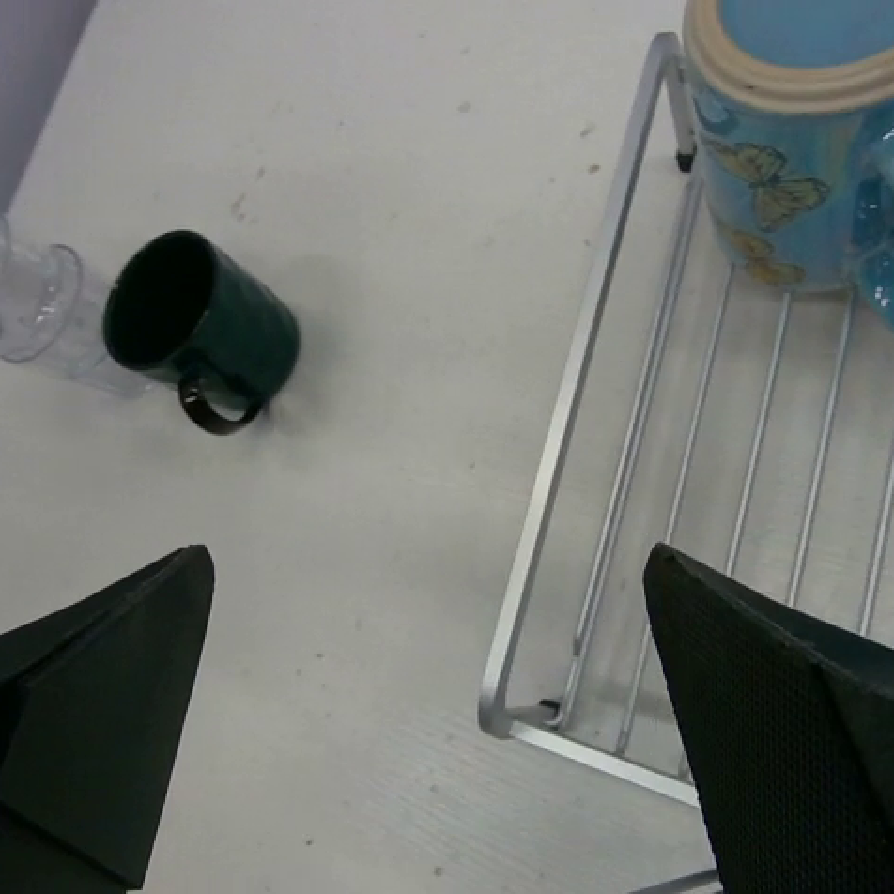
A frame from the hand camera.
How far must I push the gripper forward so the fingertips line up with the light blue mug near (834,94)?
12.3 cm

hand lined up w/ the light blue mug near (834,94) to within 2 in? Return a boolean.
false

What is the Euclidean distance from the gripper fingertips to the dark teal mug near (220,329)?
29.5 cm

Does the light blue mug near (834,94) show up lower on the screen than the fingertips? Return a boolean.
false

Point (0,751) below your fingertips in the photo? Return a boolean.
true

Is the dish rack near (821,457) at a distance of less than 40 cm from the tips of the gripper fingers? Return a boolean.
true

